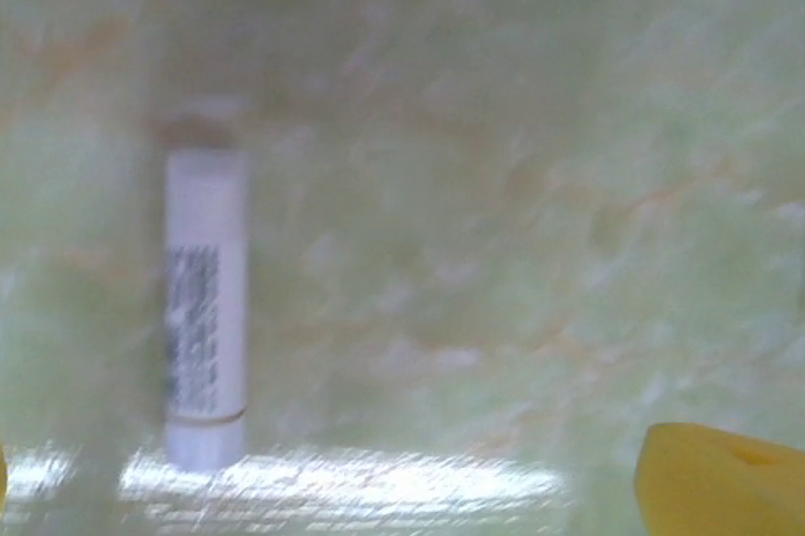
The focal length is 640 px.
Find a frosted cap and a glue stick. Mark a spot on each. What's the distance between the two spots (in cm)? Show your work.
Frosted cap: at (198, 449), depth ≈ 19.7 cm
Glue stick: at (205, 315), depth ≈ 19.4 cm
Gap across the image ≈ 4.2 cm
Depth gap = 19.7 - 19.4 = 0.3 cm
Total distance = √(gap across the image² + depth gap²) = √(4.2² + 0.3²) = 4.2 cm
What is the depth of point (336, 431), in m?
0.225
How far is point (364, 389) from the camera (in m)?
0.226
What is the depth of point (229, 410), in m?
0.199
